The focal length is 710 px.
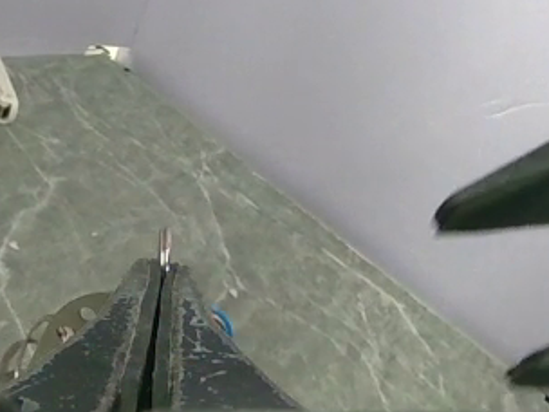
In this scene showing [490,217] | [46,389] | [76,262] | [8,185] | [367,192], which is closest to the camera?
[46,389]

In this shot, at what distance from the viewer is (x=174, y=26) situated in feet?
2.996

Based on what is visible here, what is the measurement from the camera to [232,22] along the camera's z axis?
0.869 meters

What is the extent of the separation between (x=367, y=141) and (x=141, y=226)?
295mm

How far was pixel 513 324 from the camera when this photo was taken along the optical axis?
77.7 cm

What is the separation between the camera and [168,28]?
919mm

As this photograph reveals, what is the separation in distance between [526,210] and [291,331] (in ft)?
1.405

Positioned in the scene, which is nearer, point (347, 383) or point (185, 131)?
point (347, 383)

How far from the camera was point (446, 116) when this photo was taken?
0.761 meters

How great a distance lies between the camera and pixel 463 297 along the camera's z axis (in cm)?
79.8

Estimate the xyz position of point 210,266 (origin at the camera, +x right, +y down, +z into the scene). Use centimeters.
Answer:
(-5.9, 5.5, 64.6)

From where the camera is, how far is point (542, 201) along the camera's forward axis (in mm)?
213

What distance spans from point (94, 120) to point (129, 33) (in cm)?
22.9

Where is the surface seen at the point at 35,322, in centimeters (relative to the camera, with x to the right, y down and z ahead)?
(-17.4, 8.5, 49.9)

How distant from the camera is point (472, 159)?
0.759 m

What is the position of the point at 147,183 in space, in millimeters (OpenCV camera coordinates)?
(-130, -23, 710)

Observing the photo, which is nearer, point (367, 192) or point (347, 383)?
point (347, 383)

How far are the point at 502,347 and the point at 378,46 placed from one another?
1.151 feet

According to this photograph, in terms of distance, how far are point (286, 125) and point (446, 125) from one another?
0.193 meters

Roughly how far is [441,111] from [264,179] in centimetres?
20.7

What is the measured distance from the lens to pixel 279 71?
0.851m

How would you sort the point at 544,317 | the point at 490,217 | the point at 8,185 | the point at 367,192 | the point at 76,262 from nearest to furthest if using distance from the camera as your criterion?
the point at 490,217 → the point at 76,262 → the point at 8,185 → the point at 544,317 → the point at 367,192

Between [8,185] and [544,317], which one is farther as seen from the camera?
[544,317]
